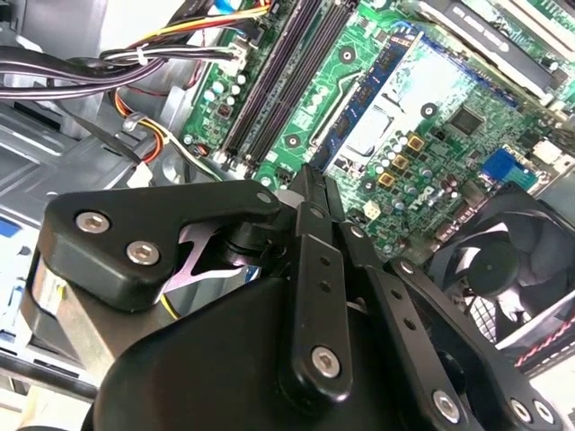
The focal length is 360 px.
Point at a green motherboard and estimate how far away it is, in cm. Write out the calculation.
Position in the image: (450, 117)
Opposite edges: (183, 131), (569, 131)
Size in pixels = 569 - 183 = 386 px
Real size ≈ 26.0 cm
Depth = focal length * real size / size in pixels = 360 * 26.0 / 386 = 24.2 cm
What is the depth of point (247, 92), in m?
0.258
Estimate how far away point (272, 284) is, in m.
0.089
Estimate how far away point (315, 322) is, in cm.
7.3
